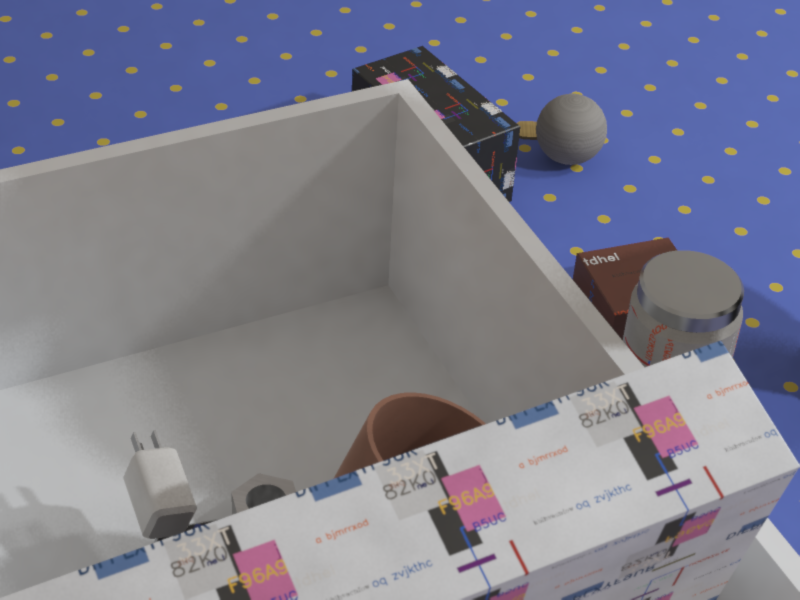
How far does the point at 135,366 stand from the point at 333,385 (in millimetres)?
135

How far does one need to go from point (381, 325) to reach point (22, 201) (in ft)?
0.906

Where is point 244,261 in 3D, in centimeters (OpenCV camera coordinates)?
(-10.6, -2.6, 105.7)

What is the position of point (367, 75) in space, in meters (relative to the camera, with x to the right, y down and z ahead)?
(-0.025, -0.175, 1.212)

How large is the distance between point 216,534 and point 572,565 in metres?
0.131

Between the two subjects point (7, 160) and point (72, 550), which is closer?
point (72, 550)

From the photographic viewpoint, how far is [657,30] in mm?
1421

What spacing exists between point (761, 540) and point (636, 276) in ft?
1.260

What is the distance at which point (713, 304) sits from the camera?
94.1 centimetres

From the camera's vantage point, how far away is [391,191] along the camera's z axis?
107.5cm

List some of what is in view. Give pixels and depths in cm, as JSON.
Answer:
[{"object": "charger", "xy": [159, 490], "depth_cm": 88.7}]

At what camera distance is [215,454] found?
3.281 ft

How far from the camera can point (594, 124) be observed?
122.3 centimetres

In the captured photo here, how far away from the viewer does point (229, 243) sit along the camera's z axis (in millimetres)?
1041

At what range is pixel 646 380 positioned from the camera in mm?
607

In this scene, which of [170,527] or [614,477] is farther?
[170,527]

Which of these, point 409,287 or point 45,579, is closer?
point 45,579

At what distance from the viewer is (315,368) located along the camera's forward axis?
1.064m
